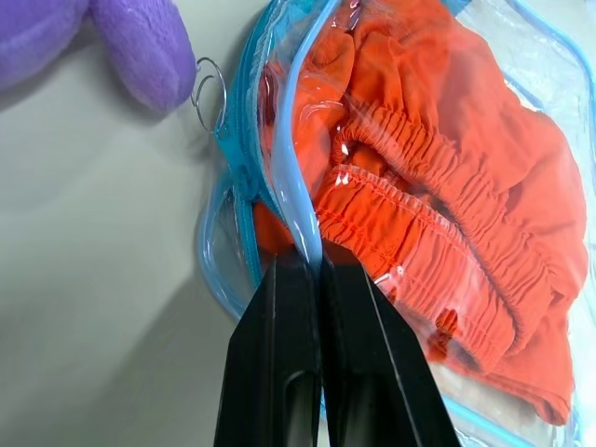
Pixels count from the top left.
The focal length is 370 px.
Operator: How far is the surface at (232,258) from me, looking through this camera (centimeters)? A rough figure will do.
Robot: 12
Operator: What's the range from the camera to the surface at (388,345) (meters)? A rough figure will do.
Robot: 0.06
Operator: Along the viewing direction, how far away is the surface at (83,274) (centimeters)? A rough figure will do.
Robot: 10
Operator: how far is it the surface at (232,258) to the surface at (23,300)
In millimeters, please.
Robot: 58
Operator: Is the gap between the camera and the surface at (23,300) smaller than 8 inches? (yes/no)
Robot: Yes.
